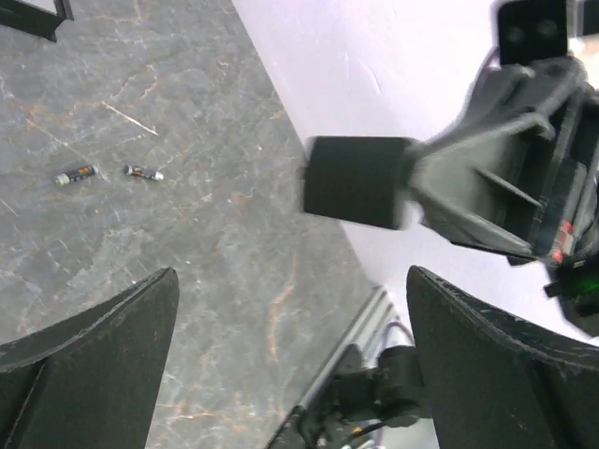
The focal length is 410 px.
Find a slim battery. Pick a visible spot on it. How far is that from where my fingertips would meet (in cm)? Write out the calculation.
Where the fingertips would meet: at (291, 276), depth ≈ 14.9 cm
Slim battery: at (70, 177), depth ≈ 35.9 cm
Ahead = object depth - fingertip depth = 35.9 - 14.9 = 21.0 cm
Right of the fingertips ≈ -20.0 cm
Down from the fingertips ≈ -6.2 cm
Distance = sqrt(ahead^2 + right^2 + down^2) = sqrt(21.0^2 + (-20.0)^2 + (-6.2)^2) = 29.7 cm
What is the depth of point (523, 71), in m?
0.215
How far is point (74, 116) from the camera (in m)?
0.393
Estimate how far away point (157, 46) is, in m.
0.533
